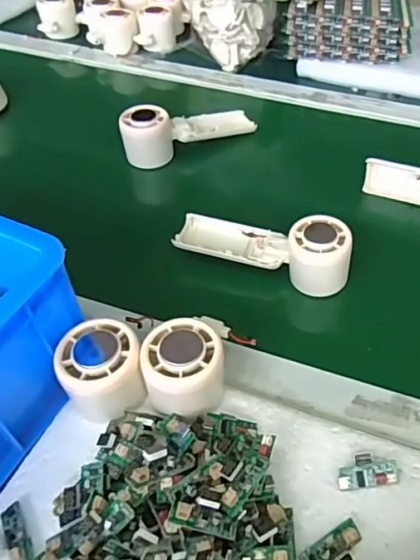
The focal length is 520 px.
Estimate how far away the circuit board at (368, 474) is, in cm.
34.9
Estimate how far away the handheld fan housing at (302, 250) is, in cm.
48.9
